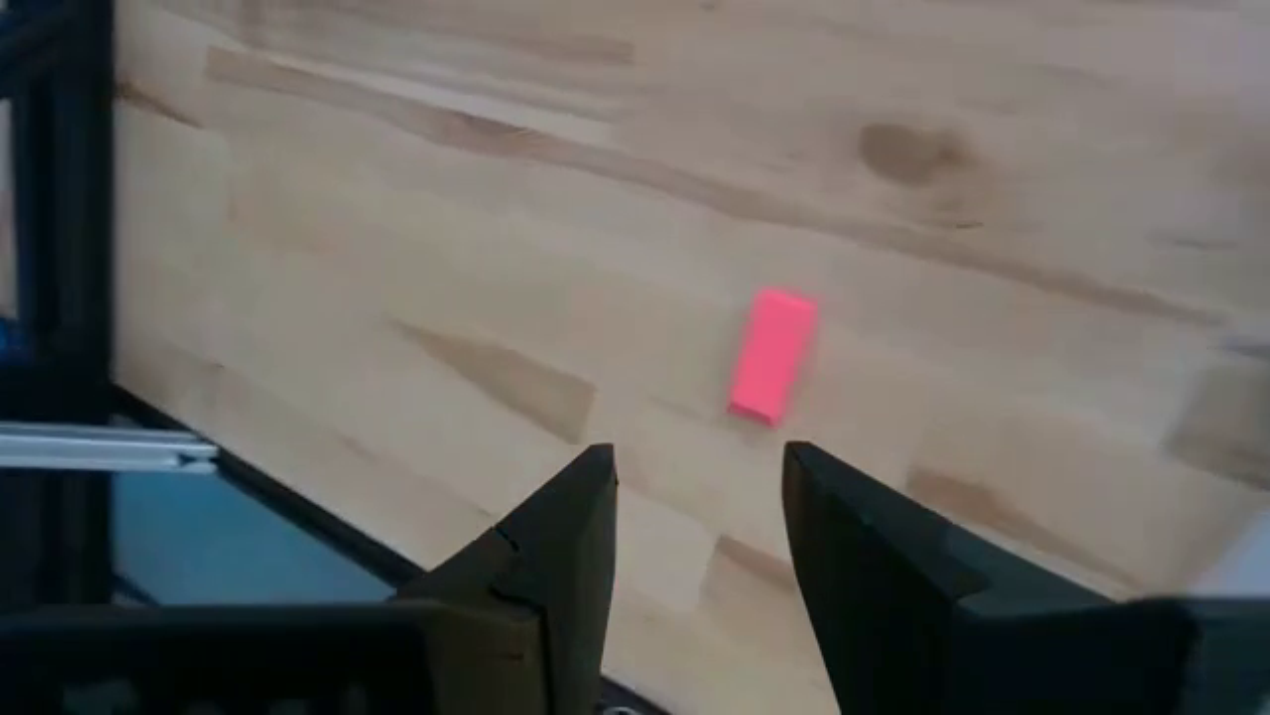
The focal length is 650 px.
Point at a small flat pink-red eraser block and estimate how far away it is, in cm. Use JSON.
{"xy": [770, 356], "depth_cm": 23.6}
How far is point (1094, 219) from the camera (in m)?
0.190
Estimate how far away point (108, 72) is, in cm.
37.2
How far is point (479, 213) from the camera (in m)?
0.284
